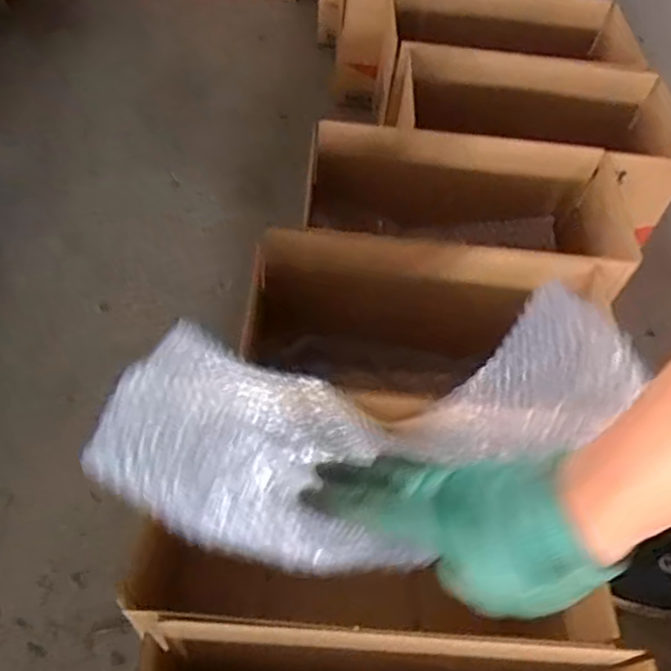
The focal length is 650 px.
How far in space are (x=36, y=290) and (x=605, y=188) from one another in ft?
2.218

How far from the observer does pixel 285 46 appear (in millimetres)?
1141

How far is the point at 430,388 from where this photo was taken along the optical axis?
798mm

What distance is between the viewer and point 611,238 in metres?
0.824

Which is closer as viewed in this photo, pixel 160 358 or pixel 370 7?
pixel 160 358

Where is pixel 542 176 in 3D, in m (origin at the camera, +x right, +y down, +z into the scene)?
(0.250, -0.192, 0.785)

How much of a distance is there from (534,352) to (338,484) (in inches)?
6.96

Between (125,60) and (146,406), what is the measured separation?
2.677 ft

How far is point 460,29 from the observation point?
0.969m

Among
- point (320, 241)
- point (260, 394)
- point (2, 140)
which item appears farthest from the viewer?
point (2, 140)

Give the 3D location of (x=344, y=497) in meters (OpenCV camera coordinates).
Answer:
(0.005, 0.098, 0.391)

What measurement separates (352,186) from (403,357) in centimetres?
24.2

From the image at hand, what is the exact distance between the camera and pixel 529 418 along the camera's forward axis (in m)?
0.452

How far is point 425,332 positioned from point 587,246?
269 millimetres

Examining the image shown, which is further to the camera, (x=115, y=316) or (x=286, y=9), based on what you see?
(x=286, y=9)

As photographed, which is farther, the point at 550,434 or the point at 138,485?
the point at 550,434

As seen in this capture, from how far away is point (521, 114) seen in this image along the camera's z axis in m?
0.857

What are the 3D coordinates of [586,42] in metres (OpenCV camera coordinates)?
(0.374, -0.437, 0.970)

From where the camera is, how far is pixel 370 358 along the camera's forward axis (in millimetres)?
770

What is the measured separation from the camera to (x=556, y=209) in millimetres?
809

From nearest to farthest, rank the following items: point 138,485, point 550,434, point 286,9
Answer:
point 138,485 → point 550,434 → point 286,9

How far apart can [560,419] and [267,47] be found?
36.54 inches

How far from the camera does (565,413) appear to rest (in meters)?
0.423
